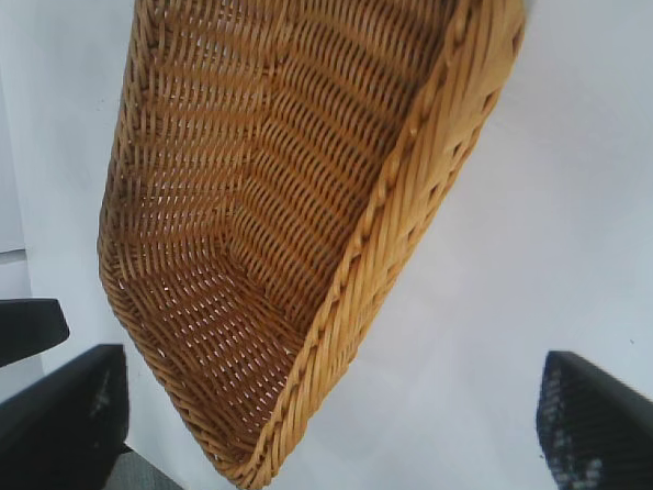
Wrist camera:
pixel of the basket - (300, 208)
